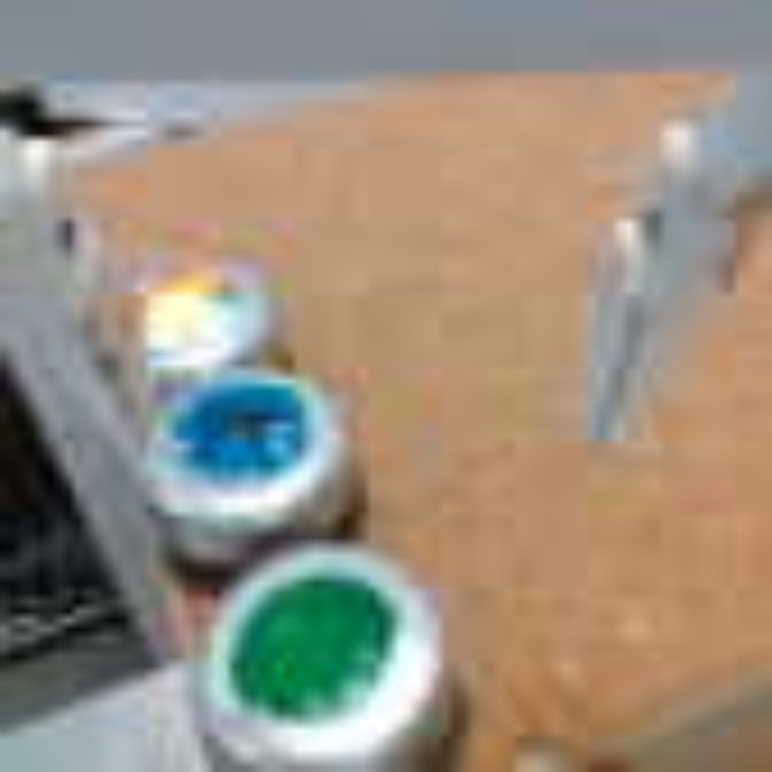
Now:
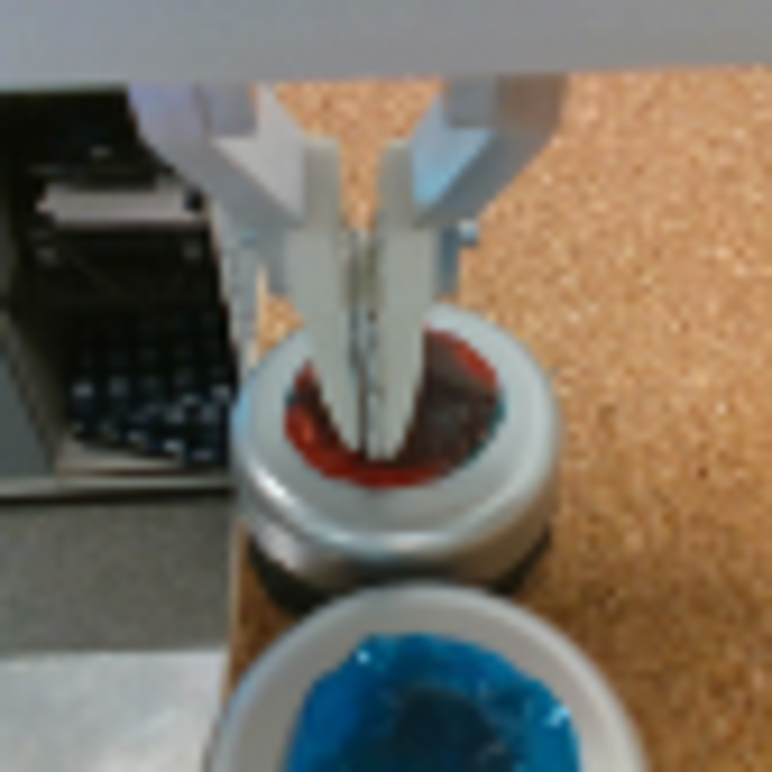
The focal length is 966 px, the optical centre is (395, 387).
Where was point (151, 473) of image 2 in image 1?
[17, 630]
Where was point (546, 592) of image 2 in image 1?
hidden
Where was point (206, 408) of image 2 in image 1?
[53, 553]
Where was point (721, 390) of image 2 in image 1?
[373, 278]
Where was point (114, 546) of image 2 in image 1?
[0, 714]
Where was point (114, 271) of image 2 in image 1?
out of view
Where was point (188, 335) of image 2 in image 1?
[14, 491]
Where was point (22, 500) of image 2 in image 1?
out of view
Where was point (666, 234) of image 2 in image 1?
[328, 211]
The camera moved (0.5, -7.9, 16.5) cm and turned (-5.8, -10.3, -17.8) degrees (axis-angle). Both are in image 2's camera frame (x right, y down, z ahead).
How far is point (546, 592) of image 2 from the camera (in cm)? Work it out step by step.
Same point in image 1: hidden, so can't triangulate
Depth: about 20.4 cm
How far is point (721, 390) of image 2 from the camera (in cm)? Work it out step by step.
Same point in image 1: (373, 278)
Lens distortion: small
Without the rotation = (373, 278) rotated by (5.8, 10.3, 17.8) degrees = (598, 202)
Shift in y = 202 - 390 = -188 px
Pixels from centre = 202 - 387 = -185 px
Depth = (focal length * move down - pixels from centre * move ahead) / shift = (966 * (-7.9) - (-185) * 16.5) / (-188) = (-7631.4 - (-3052.5)) / (-188) = -4578.9 / (-188) = 24.4 cm
